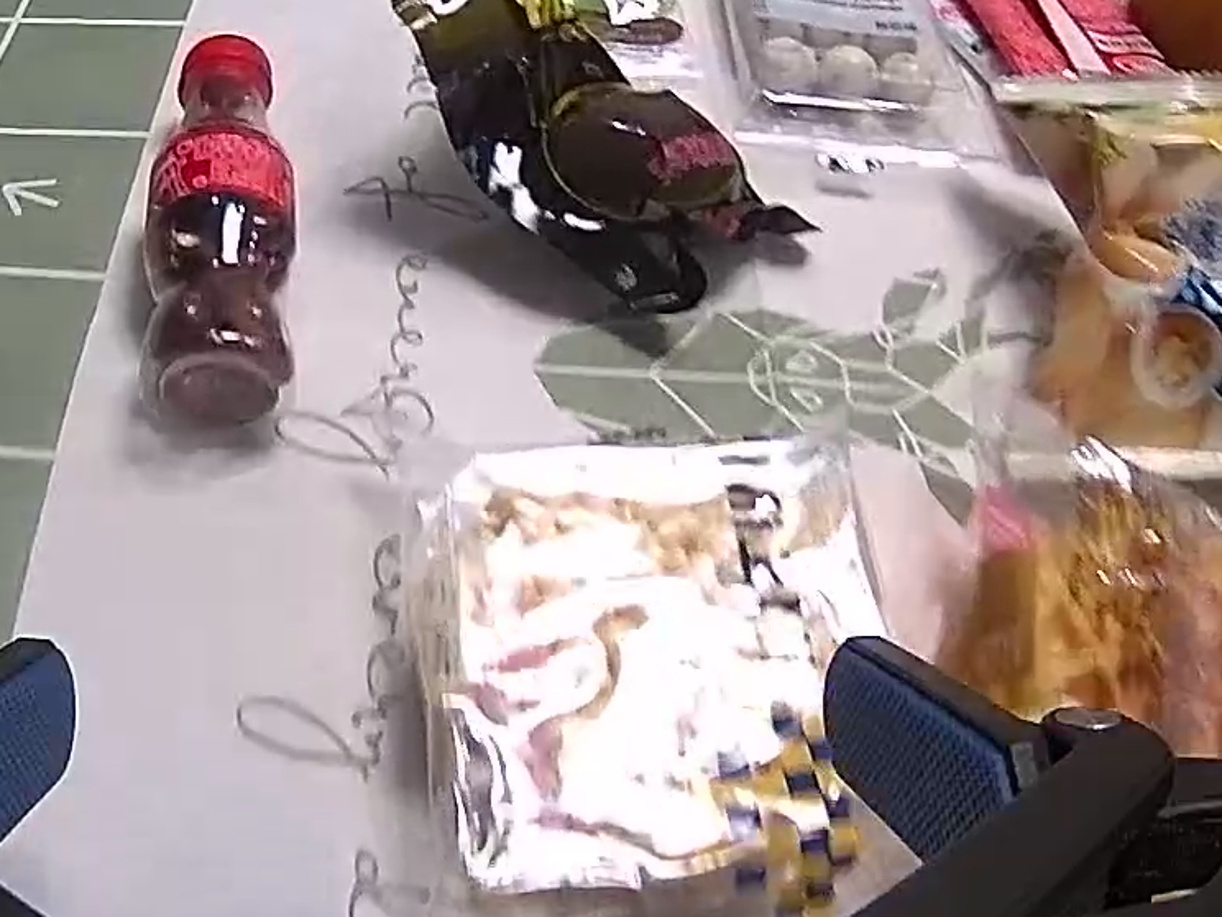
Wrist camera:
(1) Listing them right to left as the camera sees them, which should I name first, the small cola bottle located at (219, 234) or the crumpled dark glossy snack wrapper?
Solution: the crumpled dark glossy snack wrapper
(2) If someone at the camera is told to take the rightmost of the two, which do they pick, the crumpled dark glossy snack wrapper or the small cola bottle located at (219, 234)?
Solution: the crumpled dark glossy snack wrapper
